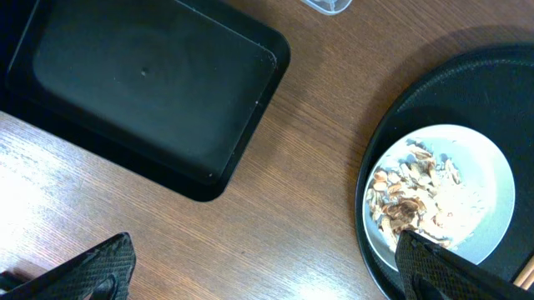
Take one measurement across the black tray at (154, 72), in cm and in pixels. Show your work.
Real span ~ 25.5 cm
Edge pixels: (30, 18), (256, 123)
Span in pixels = sqrt((256 - 30)**2 + (123 - 18)**2) = 249 px
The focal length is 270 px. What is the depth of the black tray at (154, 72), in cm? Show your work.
Depth = focal length * real span / span in pixels = 270 * 25.5 / 249 = 27.7 cm
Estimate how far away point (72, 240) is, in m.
0.310
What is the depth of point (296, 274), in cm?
33.6
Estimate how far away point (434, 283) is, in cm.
7.6
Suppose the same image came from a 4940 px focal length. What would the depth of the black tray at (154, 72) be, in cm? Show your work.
Depth = focal length * real span / span in pixels = 4940 * 25.5 / 249 = 505.9 cm
